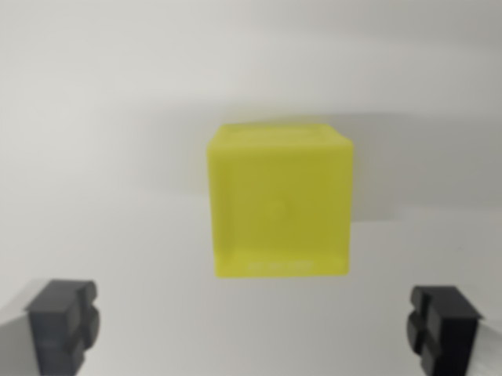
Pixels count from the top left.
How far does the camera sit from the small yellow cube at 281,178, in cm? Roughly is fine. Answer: 15
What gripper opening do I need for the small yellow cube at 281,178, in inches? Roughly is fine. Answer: 2
